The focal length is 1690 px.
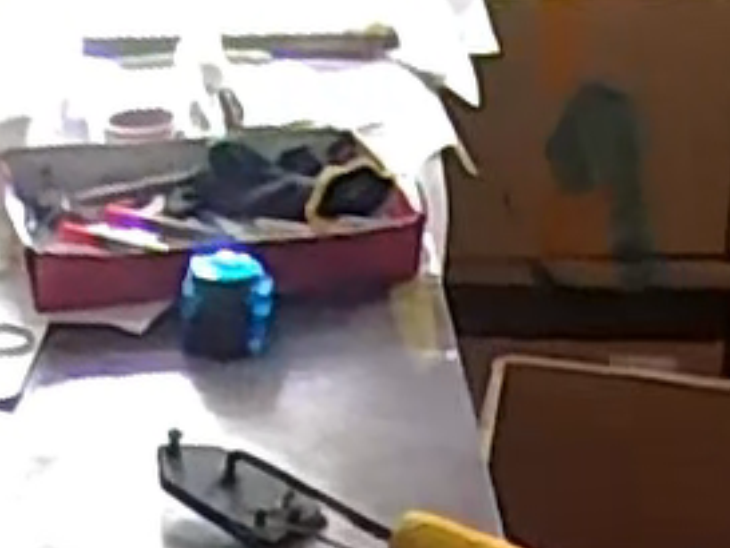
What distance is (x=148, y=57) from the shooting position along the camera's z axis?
1.716 m

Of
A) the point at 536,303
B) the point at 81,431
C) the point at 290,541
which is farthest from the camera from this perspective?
the point at 536,303

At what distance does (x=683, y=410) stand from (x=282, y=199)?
0.515 m

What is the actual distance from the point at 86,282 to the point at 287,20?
1288 mm

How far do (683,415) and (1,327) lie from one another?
2.478 ft

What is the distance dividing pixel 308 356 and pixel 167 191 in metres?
0.307

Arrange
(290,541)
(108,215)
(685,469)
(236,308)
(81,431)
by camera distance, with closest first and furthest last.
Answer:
(290,541) < (81,431) < (236,308) < (108,215) < (685,469)

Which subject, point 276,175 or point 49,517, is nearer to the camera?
point 49,517

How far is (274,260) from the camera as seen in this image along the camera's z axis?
1.289 meters

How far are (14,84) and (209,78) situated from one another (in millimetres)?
210

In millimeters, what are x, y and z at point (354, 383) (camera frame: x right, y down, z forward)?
(-7, 75, 1155)

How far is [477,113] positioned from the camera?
2.043m

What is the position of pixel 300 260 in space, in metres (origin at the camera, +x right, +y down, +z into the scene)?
(-0.049, -0.010, 1.307)

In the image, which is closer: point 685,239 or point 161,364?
point 161,364

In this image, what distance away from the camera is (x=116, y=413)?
3.677ft

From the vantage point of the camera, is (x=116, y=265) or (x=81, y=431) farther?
(x=116, y=265)

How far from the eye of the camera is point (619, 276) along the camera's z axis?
232.3 cm

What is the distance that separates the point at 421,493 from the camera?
3.484ft

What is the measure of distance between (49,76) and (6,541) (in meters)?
0.804

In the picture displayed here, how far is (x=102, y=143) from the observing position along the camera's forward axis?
150.6cm

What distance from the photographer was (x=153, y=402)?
3.703 feet

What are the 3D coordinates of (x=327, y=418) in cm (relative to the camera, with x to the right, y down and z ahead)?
(-2.4, 9.5, 111.0)

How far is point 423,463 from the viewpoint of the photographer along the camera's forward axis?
1.078m
